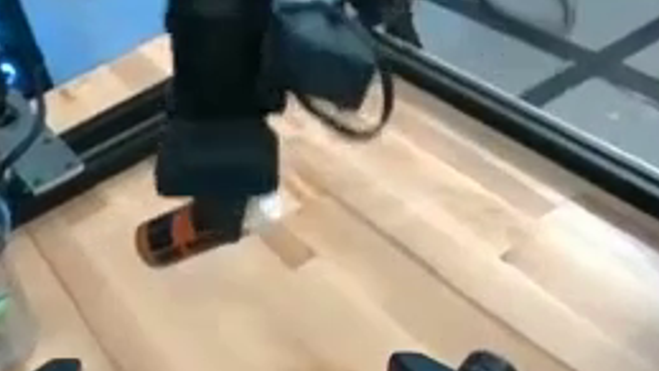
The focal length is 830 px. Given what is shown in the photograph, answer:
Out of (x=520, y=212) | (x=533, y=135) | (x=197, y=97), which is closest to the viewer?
(x=197, y=97)

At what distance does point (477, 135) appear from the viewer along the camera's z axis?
0.69 metres

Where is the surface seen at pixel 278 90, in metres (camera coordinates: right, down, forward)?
(-0.030, -0.052, 0.466)

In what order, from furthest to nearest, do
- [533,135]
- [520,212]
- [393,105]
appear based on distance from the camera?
[393,105] > [533,135] > [520,212]

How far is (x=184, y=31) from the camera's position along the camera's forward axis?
17.00 inches

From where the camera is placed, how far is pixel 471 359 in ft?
1.59

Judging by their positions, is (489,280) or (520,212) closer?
(489,280)

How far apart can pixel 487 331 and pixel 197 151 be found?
0.24m

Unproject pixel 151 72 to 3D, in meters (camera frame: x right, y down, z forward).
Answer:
(-0.179, -0.113, 0.825)

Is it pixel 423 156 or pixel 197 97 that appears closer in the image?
pixel 197 97

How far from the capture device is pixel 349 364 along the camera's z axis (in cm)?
52.8

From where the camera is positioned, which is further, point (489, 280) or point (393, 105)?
point (393, 105)

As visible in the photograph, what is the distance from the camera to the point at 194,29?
42.8 centimetres

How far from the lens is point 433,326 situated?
1.790 ft

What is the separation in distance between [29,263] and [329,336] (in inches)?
10.22

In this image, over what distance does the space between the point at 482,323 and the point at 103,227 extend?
1.010 feet

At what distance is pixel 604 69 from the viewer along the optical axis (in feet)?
7.22

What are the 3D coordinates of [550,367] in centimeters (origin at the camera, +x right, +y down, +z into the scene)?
(12.8, 10.8, 51.3)

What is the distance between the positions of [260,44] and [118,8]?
8.528 feet

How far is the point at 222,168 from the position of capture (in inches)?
15.90

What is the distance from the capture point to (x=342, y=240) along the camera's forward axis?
0.62 m

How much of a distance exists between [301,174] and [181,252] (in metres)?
0.18

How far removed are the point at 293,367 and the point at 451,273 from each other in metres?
0.13
